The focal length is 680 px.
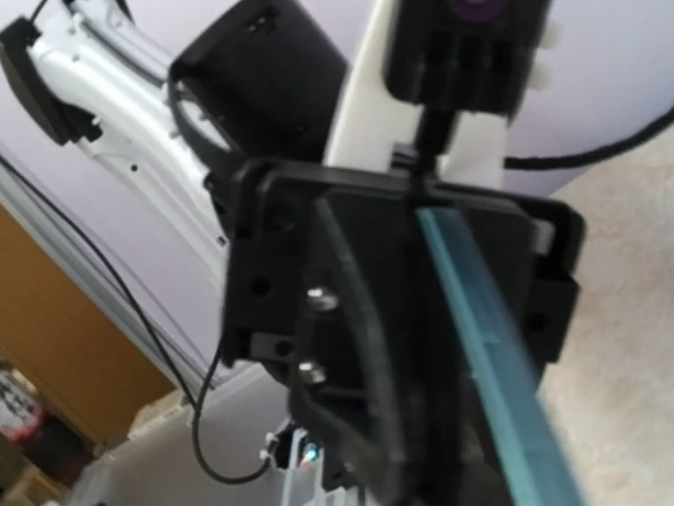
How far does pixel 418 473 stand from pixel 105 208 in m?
0.72

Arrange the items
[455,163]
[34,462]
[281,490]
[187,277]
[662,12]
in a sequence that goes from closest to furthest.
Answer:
1. [455,163]
2. [281,490]
3. [662,12]
4. [187,277]
5. [34,462]

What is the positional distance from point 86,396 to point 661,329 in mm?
1473

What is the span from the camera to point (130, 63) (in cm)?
37.3

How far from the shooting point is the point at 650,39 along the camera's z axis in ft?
2.25

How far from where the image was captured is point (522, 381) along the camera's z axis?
90mm

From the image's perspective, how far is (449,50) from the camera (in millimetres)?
157

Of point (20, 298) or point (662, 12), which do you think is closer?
point (662, 12)

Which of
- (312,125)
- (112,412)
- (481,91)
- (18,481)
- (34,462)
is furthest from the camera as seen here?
(18,481)

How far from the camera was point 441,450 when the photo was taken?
0.377 ft

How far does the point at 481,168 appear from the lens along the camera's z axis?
19.3 centimetres

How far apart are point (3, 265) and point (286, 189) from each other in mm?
1541

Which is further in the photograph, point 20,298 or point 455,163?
point 20,298

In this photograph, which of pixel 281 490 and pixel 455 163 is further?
pixel 281 490

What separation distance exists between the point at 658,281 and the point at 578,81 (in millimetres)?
295

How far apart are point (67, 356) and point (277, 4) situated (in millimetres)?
1532

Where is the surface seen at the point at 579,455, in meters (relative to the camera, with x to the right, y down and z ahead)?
(0.156, 0.130, 0.419)

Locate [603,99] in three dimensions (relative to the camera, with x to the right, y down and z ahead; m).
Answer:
(0.292, -0.167, 0.717)

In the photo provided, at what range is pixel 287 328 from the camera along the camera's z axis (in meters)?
0.20

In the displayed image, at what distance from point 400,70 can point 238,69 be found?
92 mm

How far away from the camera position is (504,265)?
6.23 inches

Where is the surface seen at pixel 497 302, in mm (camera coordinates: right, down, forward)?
(26, 8, 110)

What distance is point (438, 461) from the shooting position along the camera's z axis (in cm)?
11.4
